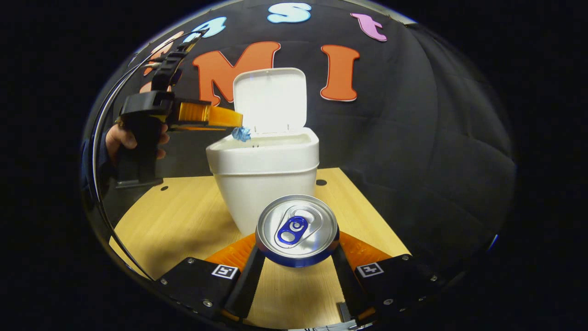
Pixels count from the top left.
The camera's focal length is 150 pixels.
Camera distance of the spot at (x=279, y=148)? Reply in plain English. Around 205mm.
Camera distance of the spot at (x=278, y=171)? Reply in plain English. Estimated at 220mm.
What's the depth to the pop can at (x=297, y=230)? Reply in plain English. It's 99mm away.
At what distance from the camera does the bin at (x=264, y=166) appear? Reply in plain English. Its depth is about 216mm.
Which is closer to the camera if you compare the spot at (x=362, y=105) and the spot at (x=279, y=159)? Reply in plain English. The closer one is the spot at (x=279, y=159).
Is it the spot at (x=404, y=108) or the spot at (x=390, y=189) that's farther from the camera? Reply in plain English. The spot at (x=390, y=189), by depth.
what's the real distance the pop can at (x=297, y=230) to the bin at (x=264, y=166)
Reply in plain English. That's roughly 138mm.
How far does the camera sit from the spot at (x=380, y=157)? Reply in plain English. It's 645mm away.
